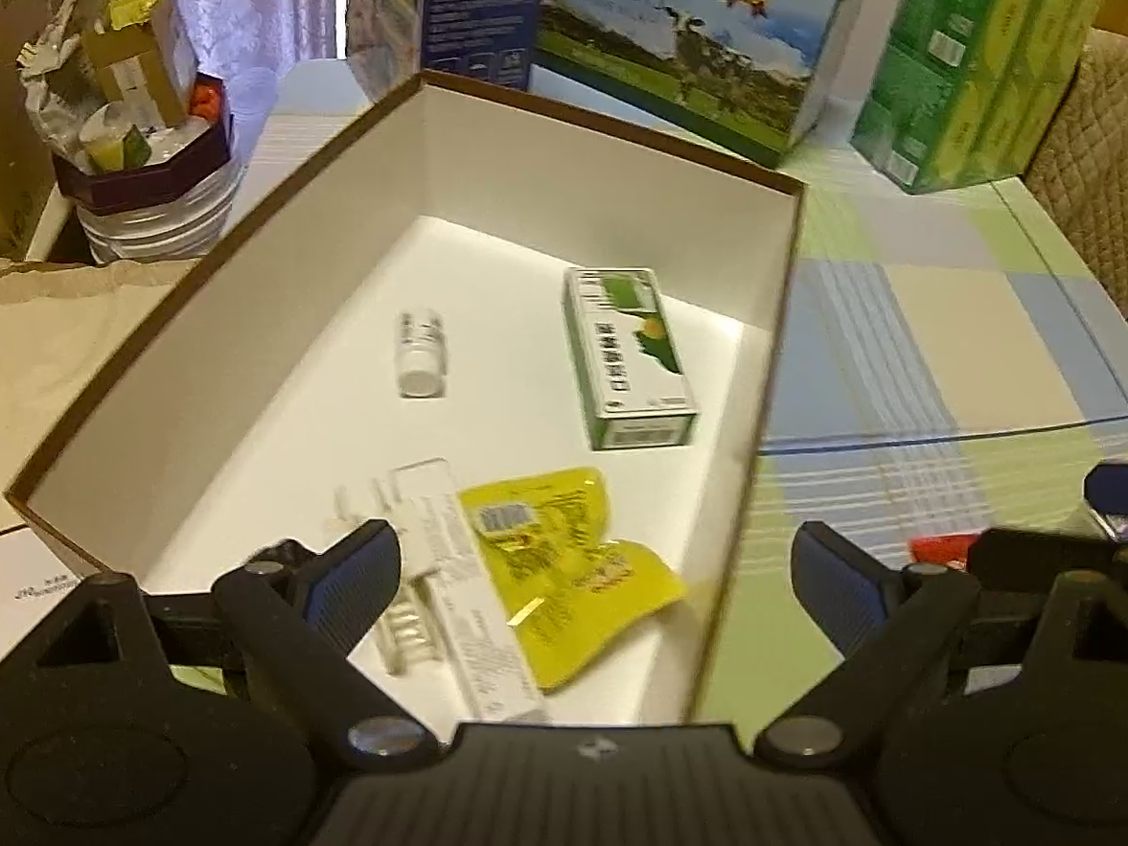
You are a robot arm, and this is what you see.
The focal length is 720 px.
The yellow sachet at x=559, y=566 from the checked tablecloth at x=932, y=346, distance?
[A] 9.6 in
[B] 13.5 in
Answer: B
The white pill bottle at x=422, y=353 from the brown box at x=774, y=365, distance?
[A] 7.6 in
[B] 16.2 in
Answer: A
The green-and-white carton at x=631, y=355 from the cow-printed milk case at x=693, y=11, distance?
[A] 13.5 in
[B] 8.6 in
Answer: A
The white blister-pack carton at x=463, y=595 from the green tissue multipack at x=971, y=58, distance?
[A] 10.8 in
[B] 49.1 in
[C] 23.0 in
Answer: C
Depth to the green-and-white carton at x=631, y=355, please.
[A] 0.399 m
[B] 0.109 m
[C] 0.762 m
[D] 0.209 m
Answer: A
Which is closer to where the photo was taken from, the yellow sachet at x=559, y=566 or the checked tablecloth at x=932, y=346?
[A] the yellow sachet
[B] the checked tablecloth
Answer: A
